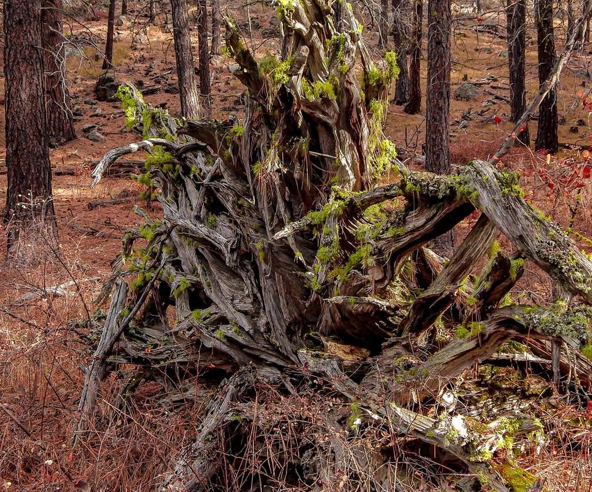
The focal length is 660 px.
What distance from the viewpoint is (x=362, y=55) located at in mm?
4940

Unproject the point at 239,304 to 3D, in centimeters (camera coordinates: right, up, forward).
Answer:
(-43, -45, 502)

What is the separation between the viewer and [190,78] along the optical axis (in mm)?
14626

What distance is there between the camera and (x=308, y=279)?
4621mm

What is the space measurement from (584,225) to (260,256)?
7.24 meters

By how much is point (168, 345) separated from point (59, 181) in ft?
42.8

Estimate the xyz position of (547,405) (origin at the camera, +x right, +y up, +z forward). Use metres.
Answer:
(1.57, -1.00, 4.09)

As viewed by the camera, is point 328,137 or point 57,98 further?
point 57,98

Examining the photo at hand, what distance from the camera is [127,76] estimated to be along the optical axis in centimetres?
2868

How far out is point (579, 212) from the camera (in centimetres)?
1056

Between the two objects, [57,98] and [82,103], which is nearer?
[57,98]

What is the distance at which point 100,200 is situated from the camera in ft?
49.4

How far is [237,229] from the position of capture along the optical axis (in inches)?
202

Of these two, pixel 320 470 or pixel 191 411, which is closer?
pixel 320 470

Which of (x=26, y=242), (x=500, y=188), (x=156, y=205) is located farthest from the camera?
(x=156, y=205)

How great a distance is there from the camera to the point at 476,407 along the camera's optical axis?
418 cm

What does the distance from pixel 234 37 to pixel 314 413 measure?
101 inches

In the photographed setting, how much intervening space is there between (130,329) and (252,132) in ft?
6.67

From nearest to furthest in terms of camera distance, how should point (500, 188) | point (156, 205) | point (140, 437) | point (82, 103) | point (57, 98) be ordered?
1. point (500, 188)
2. point (140, 437)
3. point (156, 205)
4. point (57, 98)
5. point (82, 103)

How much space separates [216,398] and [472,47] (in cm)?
2788

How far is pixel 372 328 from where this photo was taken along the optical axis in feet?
14.8

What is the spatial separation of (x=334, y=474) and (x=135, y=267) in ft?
8.74

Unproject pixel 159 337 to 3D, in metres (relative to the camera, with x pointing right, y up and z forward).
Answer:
(-1.15, -0.77, 5.57)
